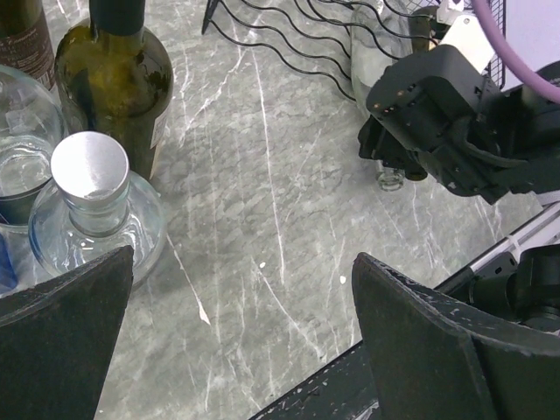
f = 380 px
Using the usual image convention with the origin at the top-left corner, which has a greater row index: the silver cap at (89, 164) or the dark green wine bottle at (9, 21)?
the silver cap

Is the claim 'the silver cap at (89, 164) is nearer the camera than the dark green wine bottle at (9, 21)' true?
yes

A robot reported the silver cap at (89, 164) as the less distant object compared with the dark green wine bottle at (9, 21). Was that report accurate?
yes

